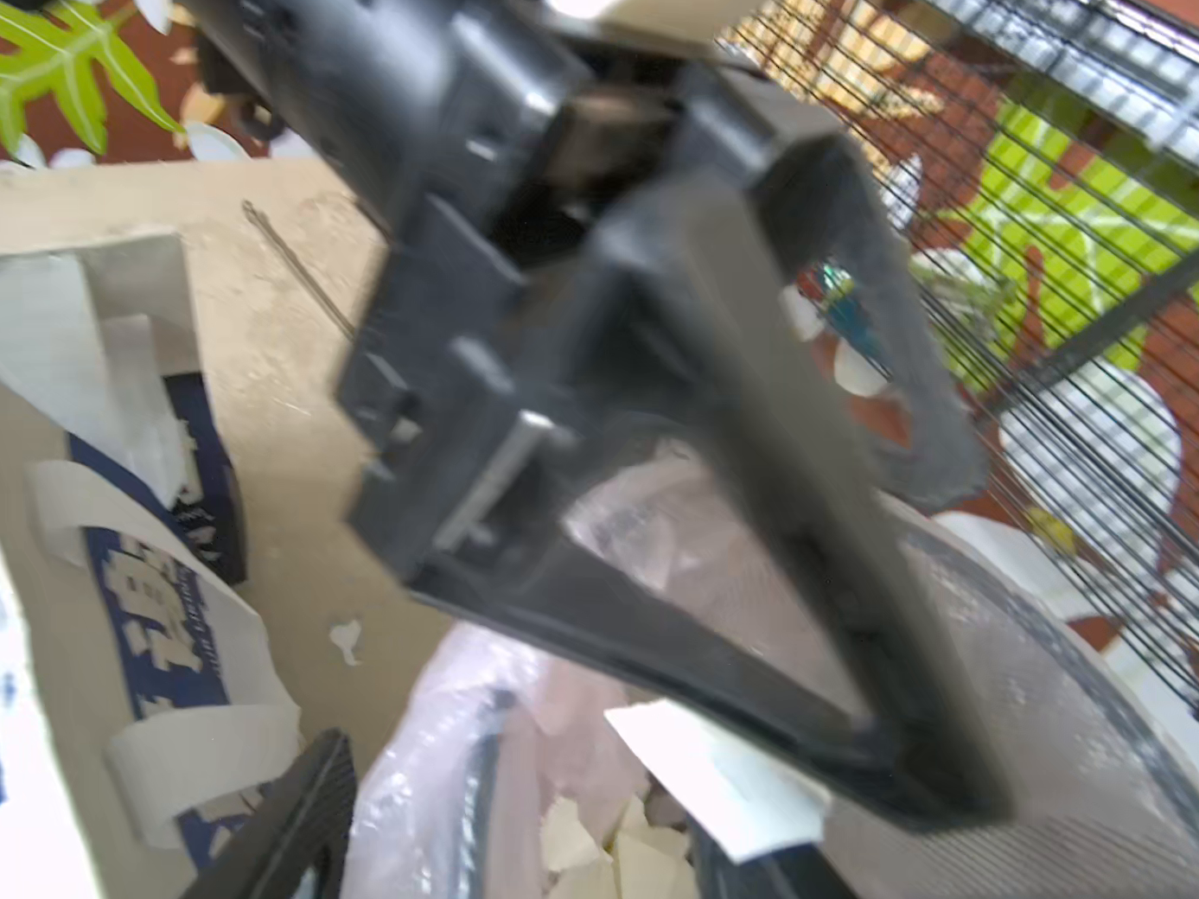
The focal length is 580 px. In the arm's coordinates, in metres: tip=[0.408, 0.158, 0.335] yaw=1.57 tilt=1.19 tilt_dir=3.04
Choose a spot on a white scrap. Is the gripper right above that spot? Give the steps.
White scrap: pixel (704, 776)
Going straight down, the gripper lands at: (461, 821)
Gap right in the picture ≈ 0.024 m
Gap up in the picture ≈ -0.004 m
Picture right, in the arm's axes = (cos(yaw), sin(yaw)) = (cos(1.57), sin(1.57)) = (0.001, 1.000)
Picture up, in the arm's axes = (-sin(yaw), cos(yaw)) = (-1.000, 0.001)
Move = gap right × picture right + gap up × picture up = 0.024 × (0.001, 1.000) + (-0.004) × (-1.000, 0.001) = (0.004, 0.024) m
Target = tip + move = (0.408, 0.158) + (0.004, 0.024) = (0.412, 0.182) m
Length of the move = √(0.004² + 0.024²) = 0.024 m
Lined up (within 0.02 m)? 0.024 ≥ 0.02, so no
